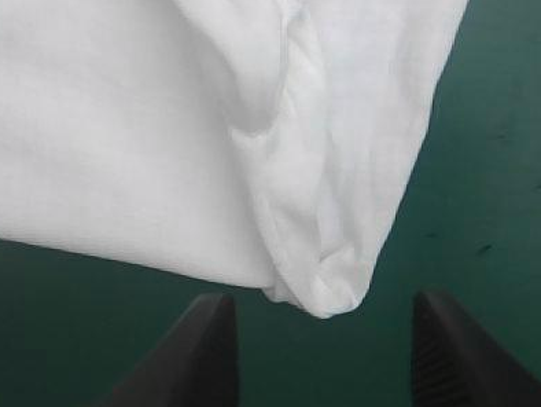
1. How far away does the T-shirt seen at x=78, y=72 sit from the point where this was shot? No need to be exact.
About 244 mm
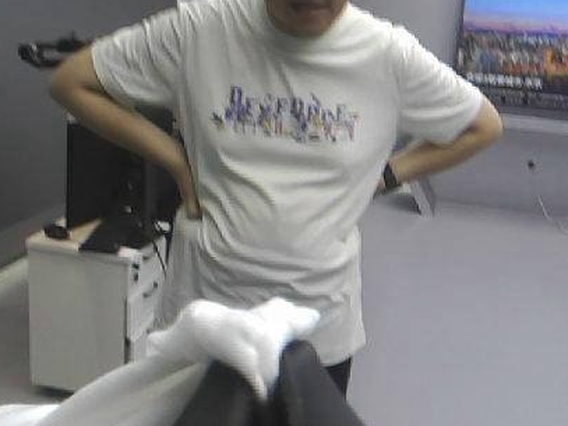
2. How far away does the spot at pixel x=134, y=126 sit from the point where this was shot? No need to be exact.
About 1287 mm
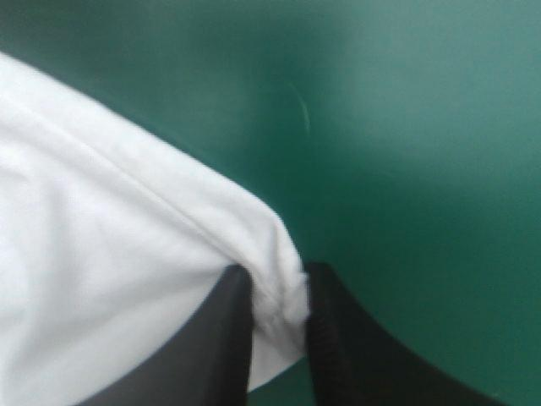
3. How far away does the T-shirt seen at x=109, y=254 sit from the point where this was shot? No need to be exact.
About 115 mm
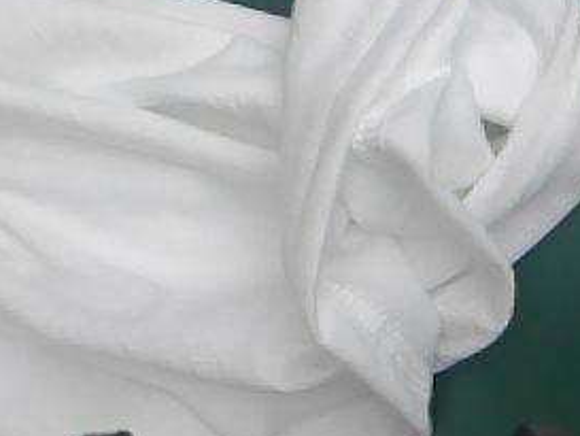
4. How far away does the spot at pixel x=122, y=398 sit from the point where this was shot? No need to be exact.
About 312 mm
